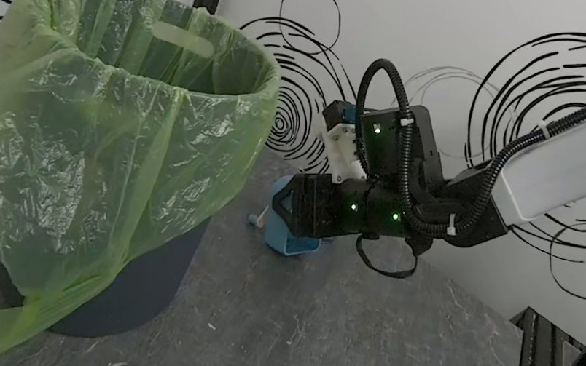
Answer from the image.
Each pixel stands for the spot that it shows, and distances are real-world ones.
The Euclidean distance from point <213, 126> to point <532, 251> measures 58.0cm.
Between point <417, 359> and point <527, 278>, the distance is 27.2cm.
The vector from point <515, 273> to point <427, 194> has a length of 39.1cm.
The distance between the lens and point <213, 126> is 36.7cm.
